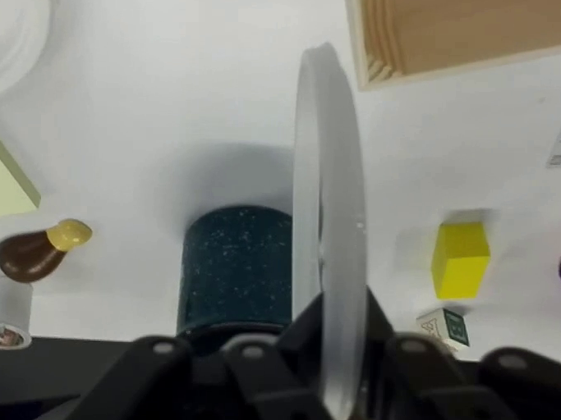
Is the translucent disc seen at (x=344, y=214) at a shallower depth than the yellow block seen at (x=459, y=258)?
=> yes
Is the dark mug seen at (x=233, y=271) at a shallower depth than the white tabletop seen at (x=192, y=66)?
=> no
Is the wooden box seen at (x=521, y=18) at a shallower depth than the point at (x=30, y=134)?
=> yes
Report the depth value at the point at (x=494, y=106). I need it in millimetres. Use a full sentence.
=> From where the picture was taken, the point at (x=494, y=106) is about 370 millimetres away.
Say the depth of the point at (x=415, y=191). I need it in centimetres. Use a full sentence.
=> The point at (x=415, y=191) is at a depth of 43 centimetres.
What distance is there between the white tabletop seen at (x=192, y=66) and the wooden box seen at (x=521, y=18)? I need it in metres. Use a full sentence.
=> From the white tabletop seen at (x=192, y=66) to the wooden box seen at (x=521, y=18) it is 0.16 metres.
